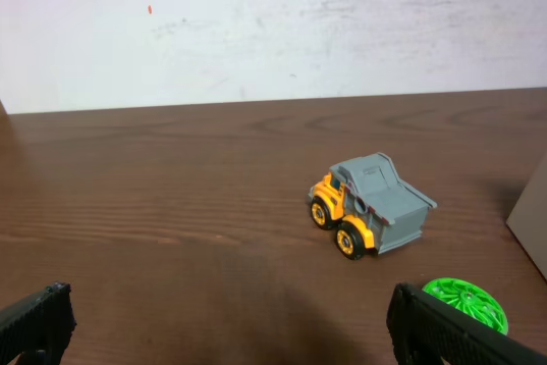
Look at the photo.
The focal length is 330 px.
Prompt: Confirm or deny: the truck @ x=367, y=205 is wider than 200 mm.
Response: no

